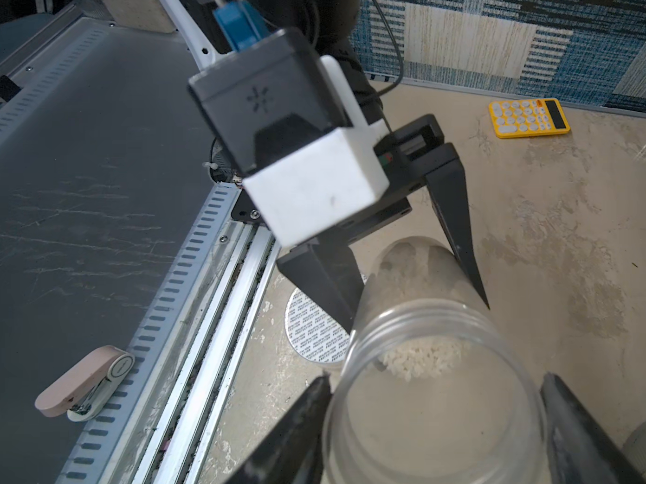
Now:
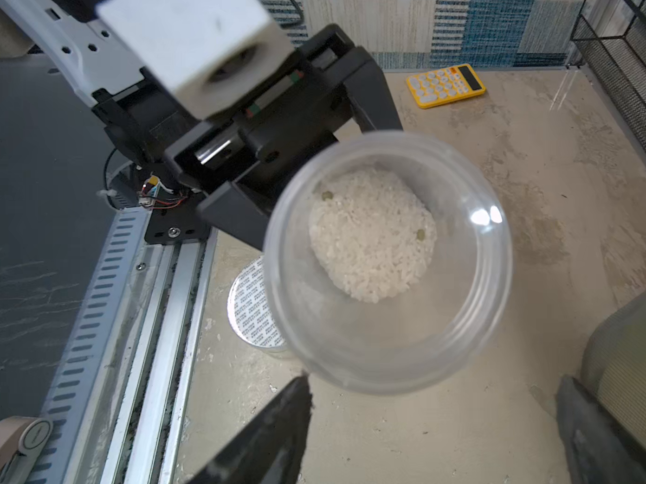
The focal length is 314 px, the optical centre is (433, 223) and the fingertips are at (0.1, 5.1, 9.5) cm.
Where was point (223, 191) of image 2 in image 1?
[300, 252]
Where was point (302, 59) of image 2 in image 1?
[394, 143]
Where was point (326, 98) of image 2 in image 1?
[408, 184]
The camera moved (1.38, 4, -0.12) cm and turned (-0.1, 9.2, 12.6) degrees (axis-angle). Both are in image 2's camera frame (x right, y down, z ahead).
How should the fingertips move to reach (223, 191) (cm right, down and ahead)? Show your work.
Match in image 1: (300, 252)
Lens distortion: small
Without the rotation = (300, 252) rotated by (0.1, -9.2, -12.6) degrees = (247, 290)
Shift in y = 290 − 191 = 99 px
Pixels from centre = 290 − 223 = 67 px
Depth = (focal length × move down − pixels from centre × move ahead) ÷ shift = (314 × 4 − 67 × (-0.12)) ÷ 99 = (1256 − (-8.04)) ÷ 99 = 1264.04 ÷ 99 = 12.8 cm
Right of the camera = (x − centre x) × depth ÷ focal length = (223 − 433) × 12.8 ÷ 314 = -8.6 cm
Down from the camera = (y − centre y) × depth ÷ focal length = (191 − 223) × 12.8 ÷ 314 = -1.3 cm
Offset = (right, down, depth) − fingertips = (-8.6, -1.3, 12.8) − (0.1, 5.1, 9.5) = (-8.7, -6.4, 3.3) cm
Is that point where the fingertips would close? no
